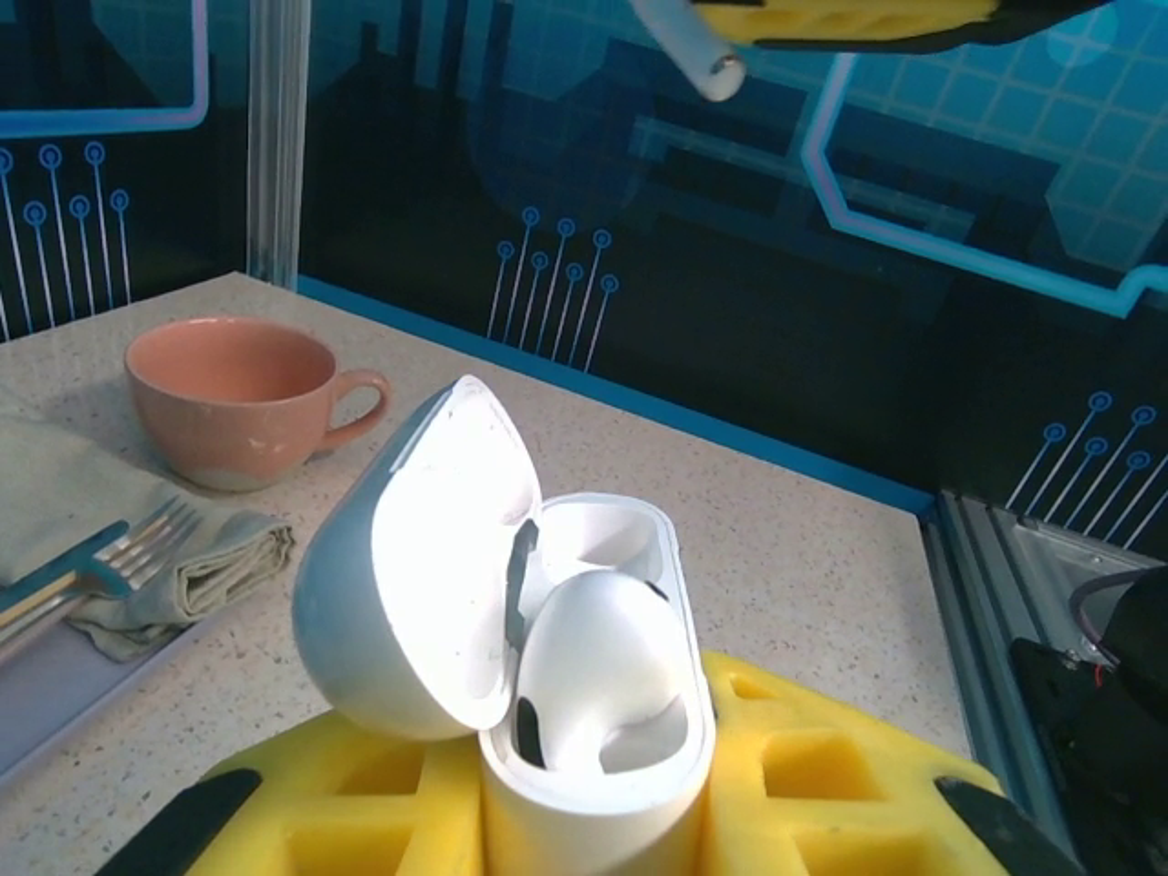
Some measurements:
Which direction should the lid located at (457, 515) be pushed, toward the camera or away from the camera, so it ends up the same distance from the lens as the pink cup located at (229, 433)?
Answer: away from the camera
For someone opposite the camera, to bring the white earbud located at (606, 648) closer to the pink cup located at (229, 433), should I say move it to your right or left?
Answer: right
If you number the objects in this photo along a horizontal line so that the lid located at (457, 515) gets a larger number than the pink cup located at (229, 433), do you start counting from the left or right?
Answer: left
